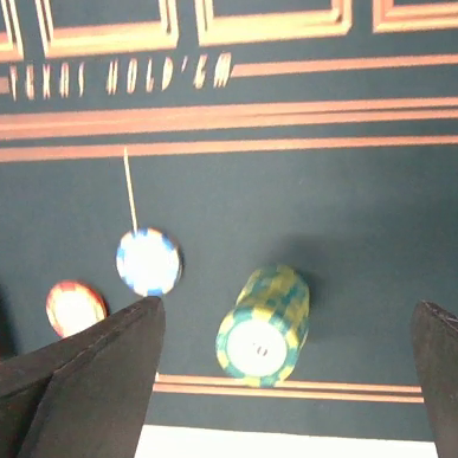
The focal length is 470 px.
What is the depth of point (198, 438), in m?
0.323
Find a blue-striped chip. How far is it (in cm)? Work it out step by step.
Pixel: (148, 259)
Endpoints: (116, 262), (180, 262)
Size in pixels = 180 − 116 = 64 px
Actual size ≈ 4.1 cm
Distance from the camera = focal length × actual size ÷ size in pixels = 470 × 4.1 ÷ 64 = 30.1 cm
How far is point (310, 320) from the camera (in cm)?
28.4
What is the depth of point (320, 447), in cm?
31.1
